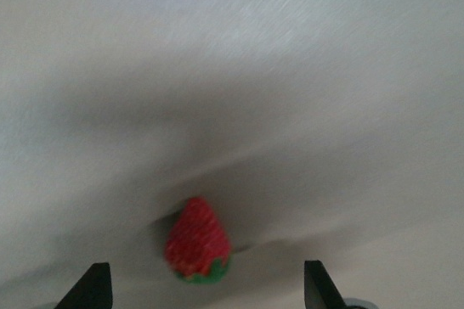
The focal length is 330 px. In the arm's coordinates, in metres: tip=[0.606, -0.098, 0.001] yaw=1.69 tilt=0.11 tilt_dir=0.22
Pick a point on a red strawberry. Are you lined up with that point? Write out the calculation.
Red strawberry: pixel (198, 248)
Going straight down, the gripper lands at: (208, 266)
Gap right in the image ≈ -0.003 m
Gap up in the image ≈ 0.018 m
Image right, in the arm's axes = (cos(yaw), sin(yaw)) = (cos(1.69), sin(1.69)) = (-0.119, 0.993)
Image up, in the arm's axes = (-sin(yaw), cos(yaw)) = (-0.993, -0.119)
Move = gap right · image right + gap up · image up = -0.003 · (-0.119, 0.993) + 0.018 · (-0.993, -0.119) = (-0.018, -0.005) m
New position = tip + move = (0.606, -0.098) + (-0.018, -0.005) = (0.588, -0.103) m
Length of the move = √((-0.018)² + (-0.005)²) = 0.019 m
Lined up (within 0.02 m)? 0.019 < 0.02, so yes
